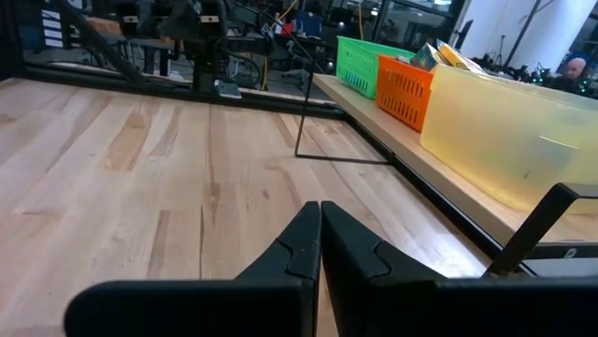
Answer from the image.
The distance between the lens and the surface at (x=517, y=61) is 380.6 cm.
Depth comparison of the surface at (x=230, y=114) and the surface at (x=441, y=33): the farther is the surface at (x=441, y=33).
The surface at (x=35, y=163) is at a depth of 36.5 cm.
Seen from the camera, the surface at (x=456, y=93) lies at a depth of 22.7 cm.
The distance between the lens and the surface at (x=348, y=153) is 61.5 cm.
The range from the camera to the surface at (x=19, y=126) is 43.1 cm.
